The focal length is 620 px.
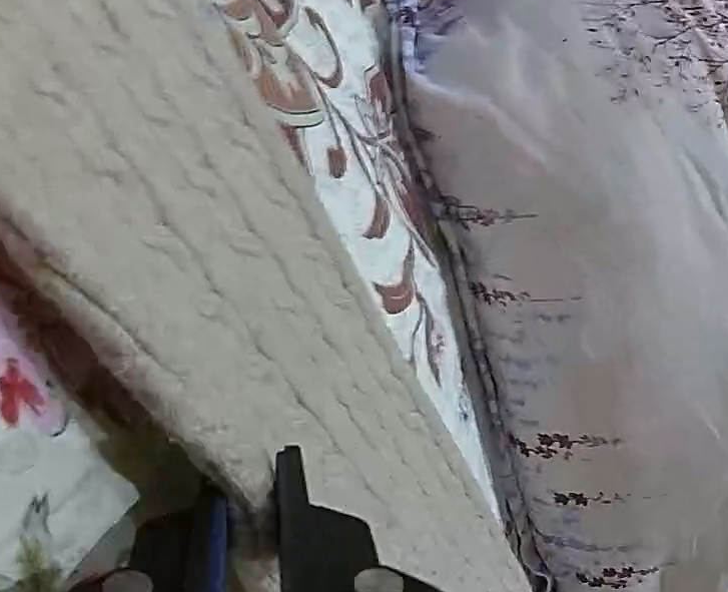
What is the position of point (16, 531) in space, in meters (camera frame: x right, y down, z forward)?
(-0.054, 0.038, 0.081)

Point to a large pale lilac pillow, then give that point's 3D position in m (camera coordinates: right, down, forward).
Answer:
[678,263], at (0.139, -0.015, 0.245)

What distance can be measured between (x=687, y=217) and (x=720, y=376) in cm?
7.6

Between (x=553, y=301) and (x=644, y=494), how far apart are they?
0.391 ft

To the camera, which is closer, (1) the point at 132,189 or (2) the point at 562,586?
(1) the point at 132,189

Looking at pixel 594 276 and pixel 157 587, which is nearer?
pixel 157 587

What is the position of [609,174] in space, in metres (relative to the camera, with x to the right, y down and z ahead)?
(0.105, -0.051, 0.243)

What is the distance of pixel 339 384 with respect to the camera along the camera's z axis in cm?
16.6

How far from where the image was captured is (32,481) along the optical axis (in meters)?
0.086

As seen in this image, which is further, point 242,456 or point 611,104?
point 611,104

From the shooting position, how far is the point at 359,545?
0.095 meters

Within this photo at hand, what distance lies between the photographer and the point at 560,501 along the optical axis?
0.311 m

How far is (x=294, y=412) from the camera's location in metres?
0.145

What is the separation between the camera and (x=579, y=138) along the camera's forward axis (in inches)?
9.58

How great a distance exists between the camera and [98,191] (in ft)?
0.334

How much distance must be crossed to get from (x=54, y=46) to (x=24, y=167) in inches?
1.10

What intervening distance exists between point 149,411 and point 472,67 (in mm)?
216

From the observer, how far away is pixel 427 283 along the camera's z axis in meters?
0.260
